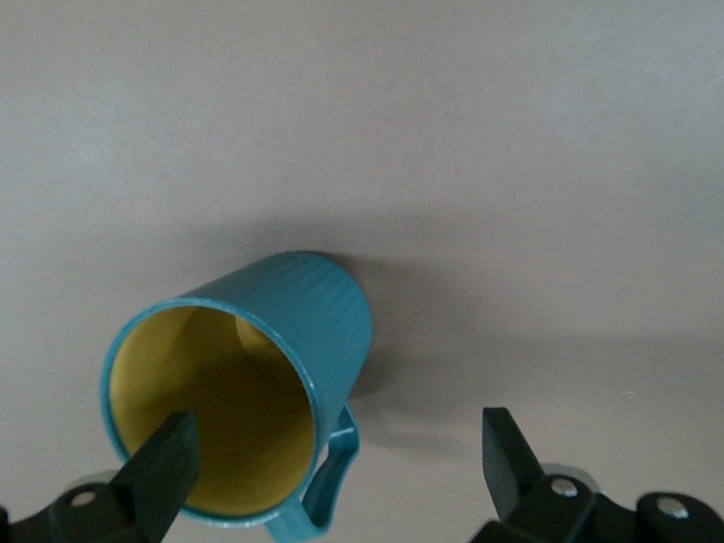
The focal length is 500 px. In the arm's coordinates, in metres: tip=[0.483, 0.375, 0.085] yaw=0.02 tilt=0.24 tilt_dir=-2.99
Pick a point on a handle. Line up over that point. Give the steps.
Handle: at (333, 477)
Going straight down, the gripper lands at: (340, 418)
Error right in the image ~ -0.016 m
Error up in the image ~ -0.050 m
Image right, in the arm's axes = (cos(yaw), sin(yaw)) = (cos(0.02), sin(0.02)) = (1.000, 0.020)
Image up, in the arm's axes = (-sin(yaw), cos(yaw)) = (-0.020, 1.000)
Move = error right * image right + error up * image up = -0.016 * (1.000, 0.020) + (-0.050) * (-0.020, 1.000) = (-0.015, -0.050) m
Target = tip + move = (0.483, 0.375) + (-0.015, -0.050) = (0.468, 0.325) m
Distance to move = sqrt((-0.015)**2 + (-0.050)**2) = 0.052 m
Lined up before moving (within 0.02 m)? 0.052 >= 0.02, so no
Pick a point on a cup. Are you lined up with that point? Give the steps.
Cup: at (287, 326)
Going straight down, the gripper lands at: (340, 418)
Error right in the image ~ -0.016 m
Error up in the image ~ 0.032 m
Image right, in the arm's axes = (cos(yaw), sin(yaw)) = (cos(0.02), sin(0.02)) = (1.000, 0.020)
Image up, in the arm's axes = (-sin(yaw), cos(yaw)) = (-0.020, 1.000)
Move = error right * image right + error up * image up = -0.016 * (1.000, 0.020) + 0.032 * (-0.020, 1.000) = (-0.017, 0.032) m
Target = tip + move = (0.483, 0.375) + (-0.017, 0.032) = (0.466, 0.407) m
Distance to move = sqrt((-0.017)**2 + 0.032**2) = 0.036 m
Lined up (within 0.02 m)? 0.036 >= 0.02, so no
